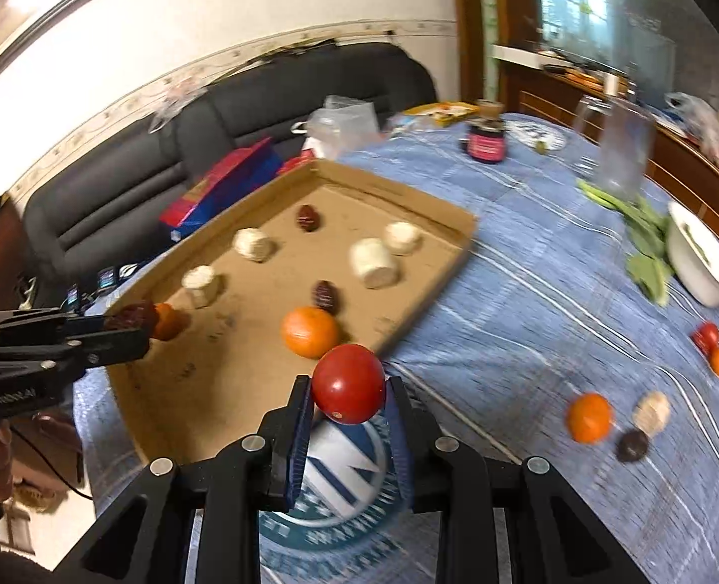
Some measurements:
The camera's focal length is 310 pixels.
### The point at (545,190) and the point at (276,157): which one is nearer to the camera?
The point at (545,190).

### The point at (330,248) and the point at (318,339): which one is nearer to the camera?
The point at (318,339).

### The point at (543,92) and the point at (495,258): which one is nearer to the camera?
The point at (495,258).

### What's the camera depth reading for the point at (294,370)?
0.206 m.

